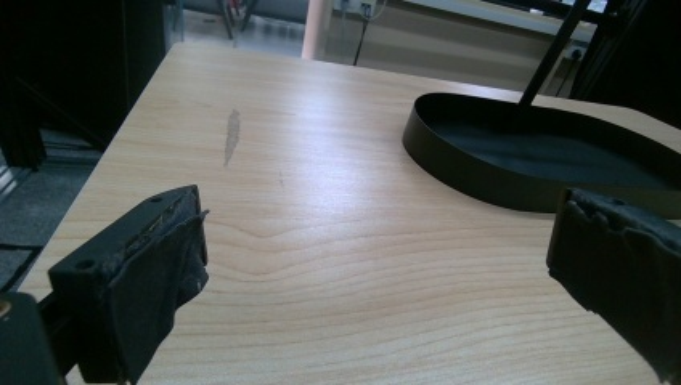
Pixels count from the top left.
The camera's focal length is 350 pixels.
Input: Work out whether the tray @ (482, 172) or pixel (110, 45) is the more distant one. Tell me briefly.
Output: It's pixel (110, 45).
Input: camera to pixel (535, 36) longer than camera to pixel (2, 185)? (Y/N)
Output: Y
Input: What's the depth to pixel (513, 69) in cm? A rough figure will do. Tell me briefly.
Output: About 158 centimeters from the camera.
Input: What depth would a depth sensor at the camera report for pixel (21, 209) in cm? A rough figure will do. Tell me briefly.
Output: About 100 centimeters.
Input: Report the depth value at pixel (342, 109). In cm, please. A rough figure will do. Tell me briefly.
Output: That's 35 centimeters.
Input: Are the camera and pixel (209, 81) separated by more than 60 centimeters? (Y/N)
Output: N
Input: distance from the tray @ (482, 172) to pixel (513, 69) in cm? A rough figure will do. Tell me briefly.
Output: Best guess: 160 centimeters.
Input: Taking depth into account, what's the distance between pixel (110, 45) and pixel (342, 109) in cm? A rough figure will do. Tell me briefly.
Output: Approximately 102 centimeters.
